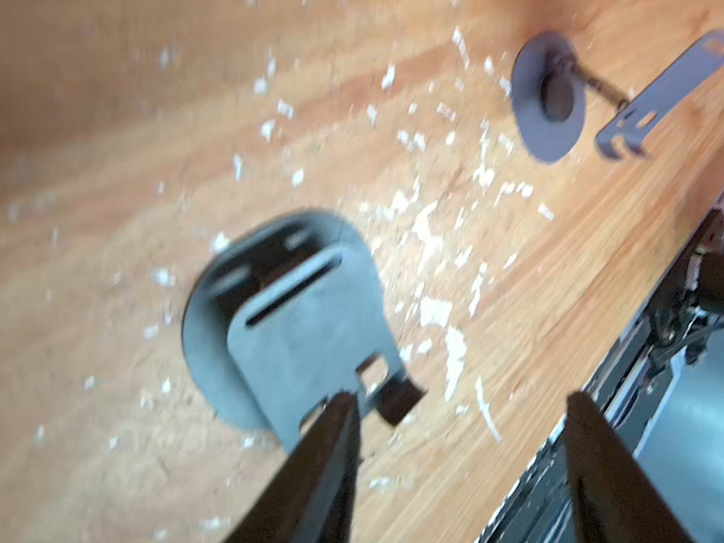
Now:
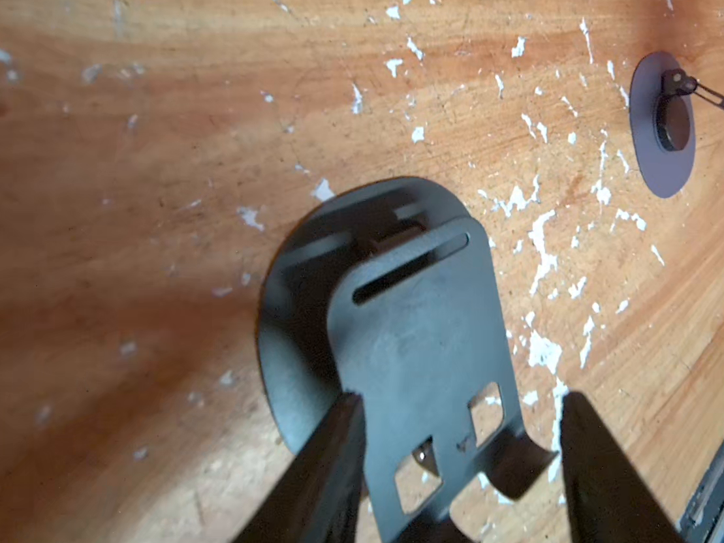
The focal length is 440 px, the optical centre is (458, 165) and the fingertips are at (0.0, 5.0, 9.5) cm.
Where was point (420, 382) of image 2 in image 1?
[312, 366]
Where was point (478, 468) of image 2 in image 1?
[370, 408]
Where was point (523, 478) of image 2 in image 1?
[402, 412]
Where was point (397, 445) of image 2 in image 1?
[298, 409]
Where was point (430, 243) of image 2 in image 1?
[307, 269]
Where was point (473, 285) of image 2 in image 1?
[350, 289]
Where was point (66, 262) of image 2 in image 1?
[31, 339]
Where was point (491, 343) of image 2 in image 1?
[372, 326]
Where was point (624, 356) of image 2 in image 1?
[514, 298]
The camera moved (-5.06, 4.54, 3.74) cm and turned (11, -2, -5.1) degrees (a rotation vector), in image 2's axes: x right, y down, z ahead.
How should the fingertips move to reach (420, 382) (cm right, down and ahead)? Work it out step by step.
Match in image 1: (312, 366)
Lens distortion: small
Corrected for the turn = (312, 366) rotated by (-11, 2, 5.1) degrees = (290, 460)
Disparity in x = 290 − 420 = -130 px
Pixels from centre = 290 − 458 = -168 px
Depth = (focal length × move right − pixels from centre × move ahead) / disparity = (440 × (-5.06) − (-168) × 3.74) / (-130) = (-2226.4 − (-628.32)) / (-130) = -1598.08 / (-130) = 12.3 cm
Right of the camera ≈ -1.1 cm
Down from the camera ≈ 5.7 cm
From the fingertips = (right, down, depth) − fingertips = (-1.1, 5.7, 12.3) − (0.0, 5.0, 9.5) = (-1.1, 0.7, 2.8) cm
If I closed now, would that point be between the fingertips? no
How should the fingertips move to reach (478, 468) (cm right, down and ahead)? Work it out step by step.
Match in image 1: (370, 408)
Lens distortion: small
Corrected for the turn = (370, 408) rotated by (-11, 2, 5.1) degrees = (347, 520)
Disparity in x = 347 − 478 = -131 px
Pixels from centre = 347 − 458 = -111 px
Depth = (focal length × move right − pixels from centre × move ahead) / disparity = (440 × (-5.06) − (-111) × 3.74) / (-131) = (-2226.4 − (-415.14)) / (-131) = -1811.26 / (-131) = 13.8 cm
Right of the camera ≈ 0.6 cm
Down from the camera ≈ 8.9 cm
From the fingertips = (right, down, depth) − fingertips = (0.6, 8.9, 13.8) − (0.0, 5.0, 9.5) = (0.6, 3.9, 4.3) cm
If I closed now, would that point be between the fingertips? no
